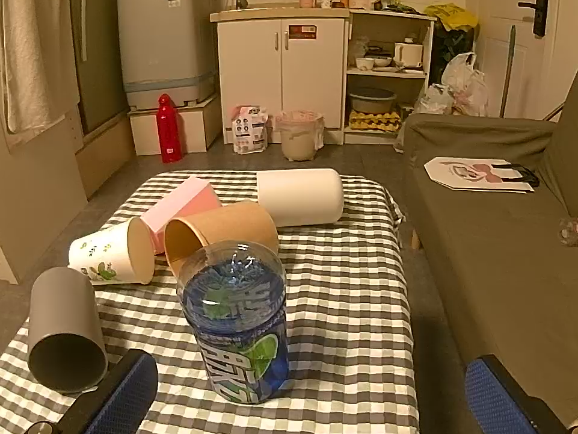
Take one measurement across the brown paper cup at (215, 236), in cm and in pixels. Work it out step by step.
True span ≈ 11.6 cm
Endpoints: (164, 248), (274, 223)
Span in pixels = √((274 - 164)² + (248 - 223)²) = 113 px
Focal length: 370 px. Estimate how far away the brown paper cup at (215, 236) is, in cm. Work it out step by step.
Depth = focal length × true span / span in pixels = 370 × 11.6 / 113 = 38.0 cm
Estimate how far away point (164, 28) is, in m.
1.621
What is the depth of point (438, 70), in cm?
194.9
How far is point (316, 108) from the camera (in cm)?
201.1
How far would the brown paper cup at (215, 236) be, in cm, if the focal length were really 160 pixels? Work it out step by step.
Depth = focal length × true span / span in pixels = 160 × 11.6 / 113 = 16.4 cm
